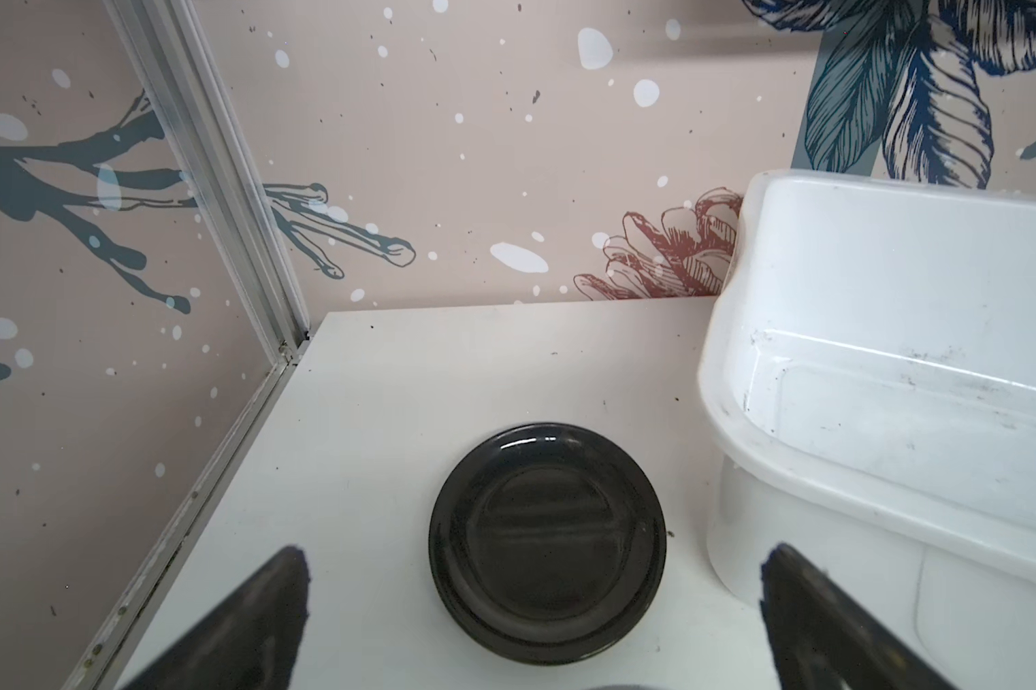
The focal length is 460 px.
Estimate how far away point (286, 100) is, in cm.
41.8
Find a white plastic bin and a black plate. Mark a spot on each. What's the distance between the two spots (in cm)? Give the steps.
White plastic bin: at (946, 360), depth ≈ 39.9 cm
Black plate: at (546, 545), depth ≈ 29.7 cm
Difference in the image plane ≈ 36.5 cm
Depth difference = 39.9 − 29.7 = 10.2 cm
Total distance = √(difference in the image plane² + depth difference²) = √(36.5² + 10.2²) = 37.9 cm
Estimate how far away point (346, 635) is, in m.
0.267
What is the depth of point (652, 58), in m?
0.409
